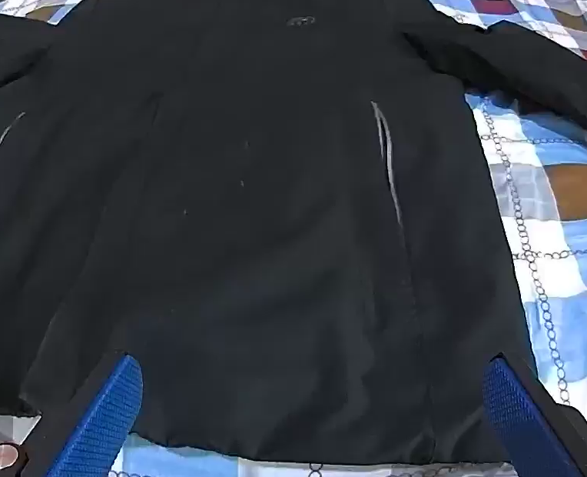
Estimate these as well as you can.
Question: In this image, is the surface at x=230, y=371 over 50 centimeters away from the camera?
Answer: No

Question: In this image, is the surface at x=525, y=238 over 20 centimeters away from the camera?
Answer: Yes

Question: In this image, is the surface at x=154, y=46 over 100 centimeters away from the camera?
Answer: No

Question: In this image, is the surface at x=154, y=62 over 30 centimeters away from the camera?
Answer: Yes

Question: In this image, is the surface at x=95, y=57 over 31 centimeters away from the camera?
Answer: Yes

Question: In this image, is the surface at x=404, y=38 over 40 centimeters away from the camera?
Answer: Yes

